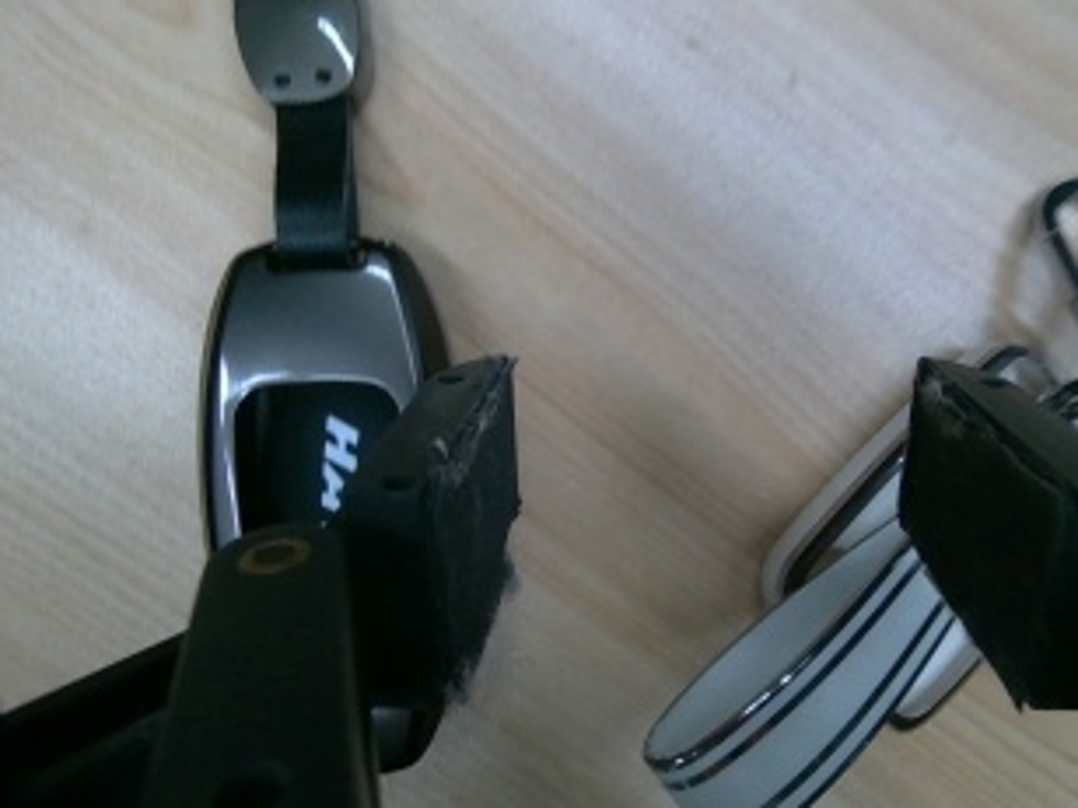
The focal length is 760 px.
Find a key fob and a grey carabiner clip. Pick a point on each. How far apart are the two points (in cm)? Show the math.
Key fob: at (323, 334), depth ≈ 11.9 cm
Grey carabiner clip: at (299, 19), depth ≈ 12.4 cm
Difference across the image ≈ 5.3 cm
Depth difference = 12.4 − 11.9 = 0.5 cm
Distance = √(difference across the image² + depth difference²) = √(5.3² + 0.5²) = 5.3 cm
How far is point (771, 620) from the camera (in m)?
0.12
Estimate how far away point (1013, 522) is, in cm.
7.8
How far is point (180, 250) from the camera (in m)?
0.13
